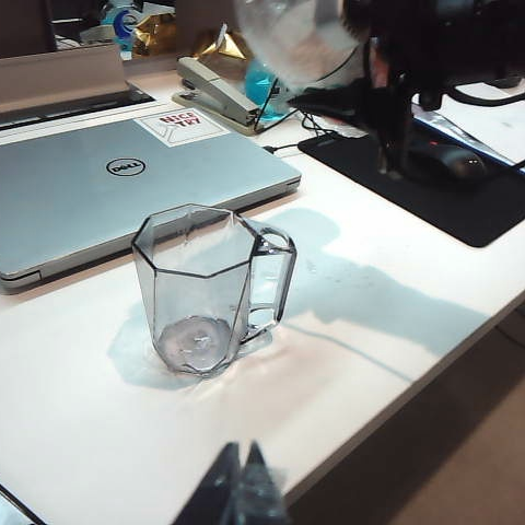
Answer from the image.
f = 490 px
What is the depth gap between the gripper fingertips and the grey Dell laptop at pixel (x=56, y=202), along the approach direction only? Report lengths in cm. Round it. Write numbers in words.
thirty-seven centimetres
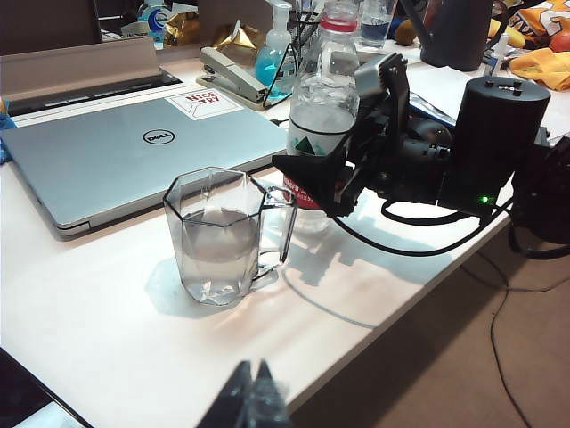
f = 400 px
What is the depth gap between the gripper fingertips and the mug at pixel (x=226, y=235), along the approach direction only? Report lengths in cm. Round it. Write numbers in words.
nineteen centimetres
